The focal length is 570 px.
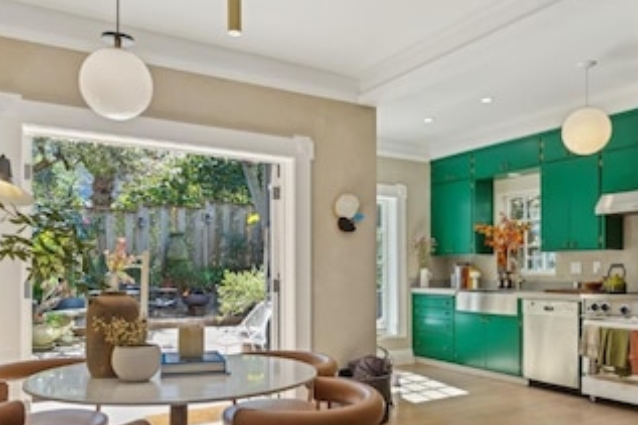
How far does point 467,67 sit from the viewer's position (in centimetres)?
416

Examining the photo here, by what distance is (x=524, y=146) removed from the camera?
6064 millimetres

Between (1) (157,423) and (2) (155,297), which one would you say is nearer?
(1) (157,423)

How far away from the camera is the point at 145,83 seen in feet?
8.62

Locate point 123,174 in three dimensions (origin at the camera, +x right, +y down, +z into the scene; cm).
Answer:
(-270, -48, 822)

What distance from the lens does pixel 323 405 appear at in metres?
2.30

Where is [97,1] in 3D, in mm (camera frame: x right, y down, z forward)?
(-1294, -1215, 3639)

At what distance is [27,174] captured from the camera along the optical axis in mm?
3575

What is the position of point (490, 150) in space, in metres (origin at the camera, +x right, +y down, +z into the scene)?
(1.94, -0.67, 6.50)

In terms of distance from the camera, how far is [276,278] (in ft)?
14.8

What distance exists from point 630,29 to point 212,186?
591 centimetres

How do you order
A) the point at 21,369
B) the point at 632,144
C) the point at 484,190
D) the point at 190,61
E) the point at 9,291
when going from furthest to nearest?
1. the point at 484,190
2. the point at 632,144
3. the point at 190,61
4. the point at 9,291
5. the point at 21,369

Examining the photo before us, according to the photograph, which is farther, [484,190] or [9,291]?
[484,190]

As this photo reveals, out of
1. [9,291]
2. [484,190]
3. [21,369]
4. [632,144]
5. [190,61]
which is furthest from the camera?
[484,190]

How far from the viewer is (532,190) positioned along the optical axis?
6.49m

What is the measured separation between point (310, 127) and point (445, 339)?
3310mm

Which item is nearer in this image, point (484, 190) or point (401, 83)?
point (401, 83)

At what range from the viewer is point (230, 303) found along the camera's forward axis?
7883mm

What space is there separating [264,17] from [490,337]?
13.2ft

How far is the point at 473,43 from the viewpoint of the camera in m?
3.80

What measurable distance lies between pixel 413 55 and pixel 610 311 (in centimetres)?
281

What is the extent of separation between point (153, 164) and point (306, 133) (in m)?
4.35

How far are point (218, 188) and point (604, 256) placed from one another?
523cm
